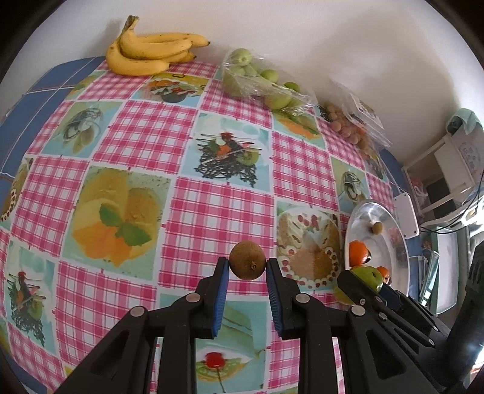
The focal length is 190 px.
In the picture, is the small brown kiwi located at x=247, y=257 further left or further right than the steel bowl located at x=387, y=248?
A: left
B: right
A
Would a finger opening of 1 cm be too small for the small brown kiwi located at x=247, y=257?
A: No
B: Yes
B
Relative to the camera, is the small brown kiwi located at x=247, y=257 closer or farther than the steel bowl located at x=387, y=248?
A: farther
B: closer
B
